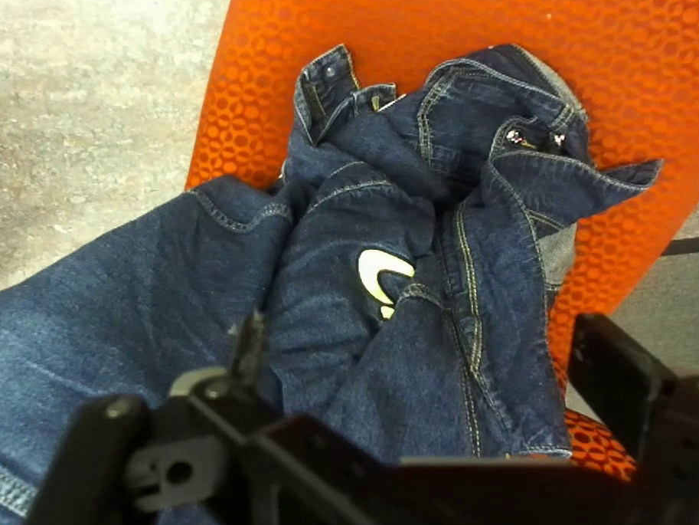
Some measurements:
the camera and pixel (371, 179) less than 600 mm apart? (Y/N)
Y.
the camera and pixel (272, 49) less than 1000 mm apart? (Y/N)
Y.
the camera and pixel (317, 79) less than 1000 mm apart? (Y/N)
Y.
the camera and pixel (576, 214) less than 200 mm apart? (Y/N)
N.
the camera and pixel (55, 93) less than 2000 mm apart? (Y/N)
Y.
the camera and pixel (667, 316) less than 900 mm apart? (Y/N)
N.
